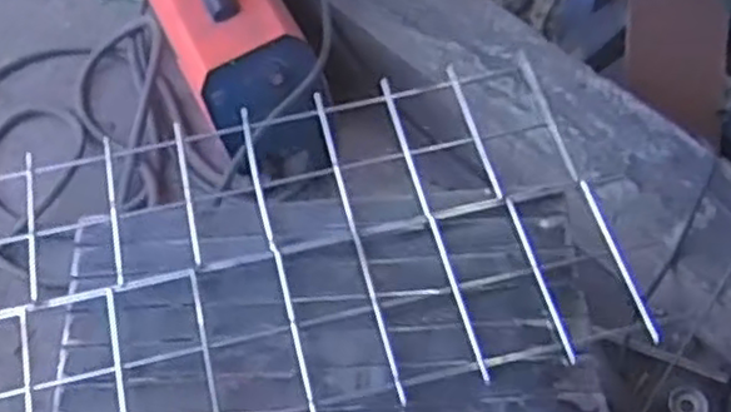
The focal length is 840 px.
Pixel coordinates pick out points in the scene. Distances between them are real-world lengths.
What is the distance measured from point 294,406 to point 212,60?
0.526 metres

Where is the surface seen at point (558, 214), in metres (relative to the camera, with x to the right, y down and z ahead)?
(0.134, 0.006, 0.586)

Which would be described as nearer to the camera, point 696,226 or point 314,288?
point 314,288

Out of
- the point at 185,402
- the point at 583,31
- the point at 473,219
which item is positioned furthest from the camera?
the point at 583,31

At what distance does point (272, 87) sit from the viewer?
3.098 feet

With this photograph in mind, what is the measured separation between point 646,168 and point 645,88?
0.332 metres

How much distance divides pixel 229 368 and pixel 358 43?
2.119ft

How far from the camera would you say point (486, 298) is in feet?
1.797

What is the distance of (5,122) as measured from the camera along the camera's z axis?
1.143 m

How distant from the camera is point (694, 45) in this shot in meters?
1.215

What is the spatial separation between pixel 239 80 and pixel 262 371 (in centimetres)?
48.8

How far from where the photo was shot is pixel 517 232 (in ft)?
1.883

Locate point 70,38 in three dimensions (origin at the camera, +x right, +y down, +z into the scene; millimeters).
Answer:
(-442, -251, 1251)

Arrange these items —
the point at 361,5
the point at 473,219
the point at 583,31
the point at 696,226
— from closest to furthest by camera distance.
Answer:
the point at 473,219 < the point at 696,226 < the point at 361,5 < the point at 583,31

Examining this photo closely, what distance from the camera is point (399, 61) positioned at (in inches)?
41.79

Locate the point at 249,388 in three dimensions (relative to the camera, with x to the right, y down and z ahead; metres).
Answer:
(-0.074, 0.116, 0.525)

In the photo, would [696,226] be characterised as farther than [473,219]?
Yes

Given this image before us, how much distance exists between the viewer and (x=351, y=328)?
53.9cm

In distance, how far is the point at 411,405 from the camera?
513 mm

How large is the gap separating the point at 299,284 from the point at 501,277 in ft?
0.439

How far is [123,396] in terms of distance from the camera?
513 millimetres

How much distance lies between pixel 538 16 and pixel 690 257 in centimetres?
79.8

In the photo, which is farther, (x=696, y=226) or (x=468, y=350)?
(x=696, y=226)
